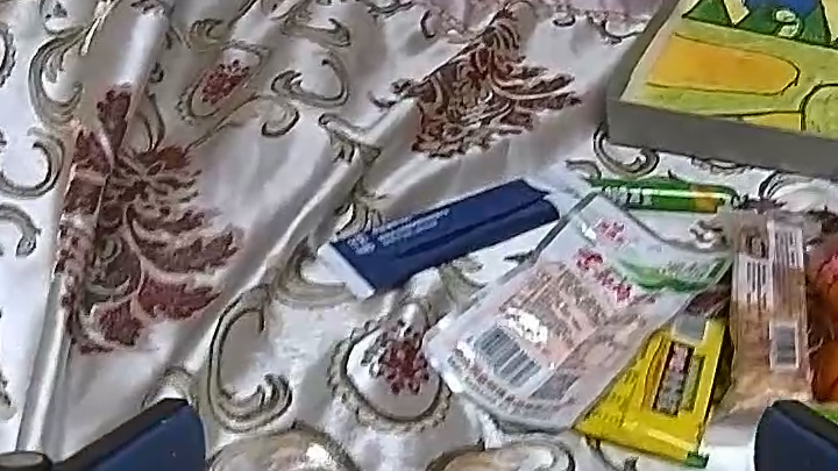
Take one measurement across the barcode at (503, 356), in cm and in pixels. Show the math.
Real span ≈ 3.5 cm
Endpoints: (482, 335), (533, 386)
Span in the image = √((533 - 482)² + (386 - 335)²) = 72 px
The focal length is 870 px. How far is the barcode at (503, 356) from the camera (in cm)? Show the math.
Depth = focal length · real span / span in the image = 870 · 3.5 / 72 = 42.3 cm
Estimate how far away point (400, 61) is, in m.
0.65
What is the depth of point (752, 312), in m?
0.41
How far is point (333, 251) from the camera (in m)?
0.44
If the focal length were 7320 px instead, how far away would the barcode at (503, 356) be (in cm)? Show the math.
Depth = focal length · real span / span in the image = 7320 · 3.5 / 72 = 355.8 cm
